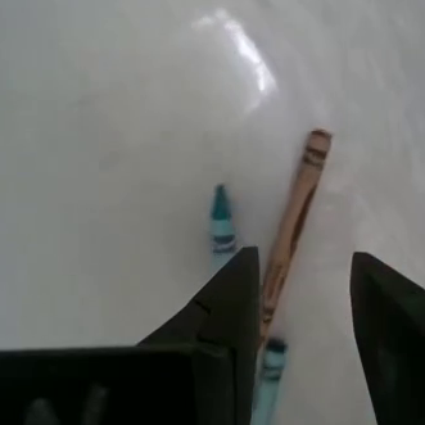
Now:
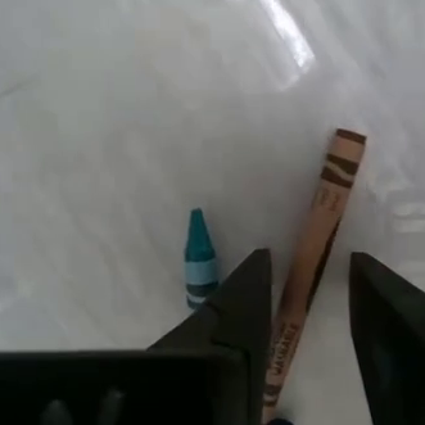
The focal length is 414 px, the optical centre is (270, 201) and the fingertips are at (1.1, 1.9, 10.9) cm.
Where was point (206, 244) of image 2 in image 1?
[226, 208]
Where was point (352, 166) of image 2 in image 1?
[322, 154]
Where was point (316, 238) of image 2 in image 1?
[298, 198]
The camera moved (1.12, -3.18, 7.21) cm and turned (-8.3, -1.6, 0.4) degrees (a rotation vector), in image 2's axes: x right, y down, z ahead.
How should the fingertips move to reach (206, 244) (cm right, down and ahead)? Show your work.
In image 1: (226, 208)
Lens distortion: small
With the camera's turn undone = (226, 208) rotated by (8.3, 1.6, -0.4) degrees = (237, 148)
Shift in y = 148 - 244 = -96 px
Pixels from centre = 148 - 201 = -53 px
Depth = (focal length · move down - pixels from centre · move ahead) / shift = (414 · (-3.18) - (-53) · 7.21) / (-96) = (-1316.52 - (-382.13)) / (-96) = -934.39 / (-96) = 9.7 cm
Right of the camera = (x - centre x) · depth / focal length = (206 - 270) · 9.7 / 414 = -1.5 cm
Down from the camera = (y - centre y) · depth / focal length = (244 - 201) · 9.7 / 414 = 1.0 cm
Offset = (right, down, depth) - fingertips = (-1.5, 1.0, 9.7) - (1.1, 1.9, 10.9) = (-2.6, -0.9, -1.2) cm
Between the fingers? maybe
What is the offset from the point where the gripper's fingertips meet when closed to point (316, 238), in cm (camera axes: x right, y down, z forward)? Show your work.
In image 1: (298, 198)
Lens distortion: small
With the camera's turn undone = (298, 198) rotated by (8.3, 1.6, -0.4) degrees = (310, 137)
Shift in y = 137 - 238 = -101 px
Pixels from centre = 137 - 201 = -64 px
Depth = (focal length · move down - pixels from centre · move ahead) / shift = (414 · (-3.18) - (-64) · 7.21) / (-101) = (-1316.52 - (-461.44)) / (-101) = -855.08 / (-101) = 8.5 cm
Right of the camera = (x - centre x) · depth / focal length = (316 - 270) · 8.5 / 414 = 0.9 cm
Down from the camera = (y - centre y) · depth / focal length = (238 - 201) · 8.5 / 414 = 0.8 cm
Offset = (right, down, depth) - fingertips = (0.9, 0.8, 8.5) - (1.1, 1.9, 10.9) = (-0.2, -1.1, -2.4) cm
Between the fingers? no
